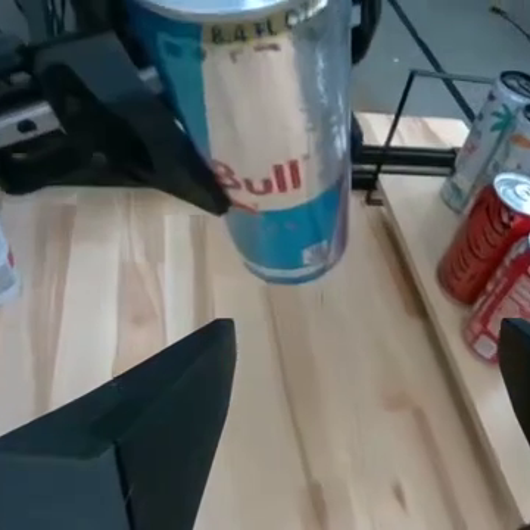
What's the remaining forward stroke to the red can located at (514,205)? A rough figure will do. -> 286 millimeters forward.
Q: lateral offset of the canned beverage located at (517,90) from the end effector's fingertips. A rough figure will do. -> 170 millimeters to the right to line up with the canned beverage located at (517,90).
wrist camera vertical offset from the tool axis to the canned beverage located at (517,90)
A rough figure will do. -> 47 millimeters up relative to the gripper axis.
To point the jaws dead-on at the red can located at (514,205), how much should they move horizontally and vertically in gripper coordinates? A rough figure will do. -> The in-plane displacement from the gripper axis to the red can located at (514,205) amounts to 138 millimeters to the right and 39 millimeters down.
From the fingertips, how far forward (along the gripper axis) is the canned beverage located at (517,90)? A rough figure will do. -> Looks like 401 millimeters.
